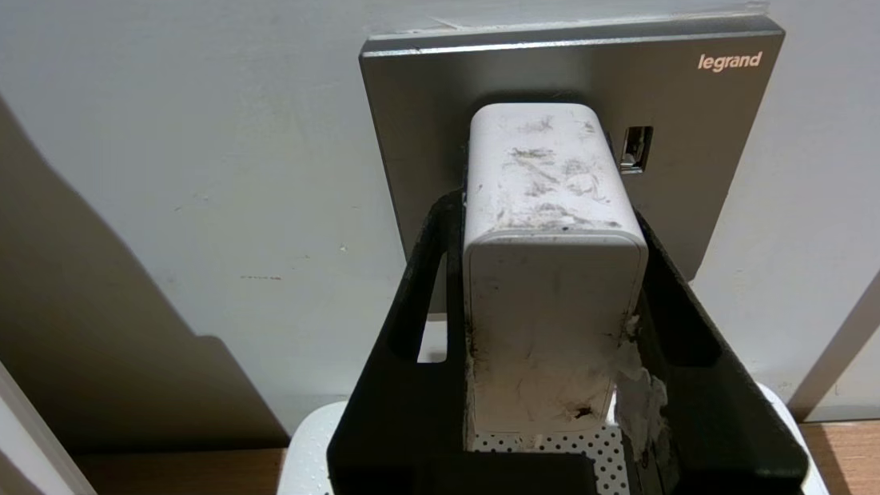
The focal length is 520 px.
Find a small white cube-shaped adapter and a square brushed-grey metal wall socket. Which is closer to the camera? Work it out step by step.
Small white cube-shaped adapter: at (555, 241), depth ≈ 9.1 cm
Square brushed-grey metal wall socket: at (668, 76), depth ≈ 11.4 cm
Comparison: 9.1 < 11.4
Closer: small white cube-shaped adapter
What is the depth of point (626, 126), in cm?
12.3
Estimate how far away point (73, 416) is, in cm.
24.7
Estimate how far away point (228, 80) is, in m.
0.125
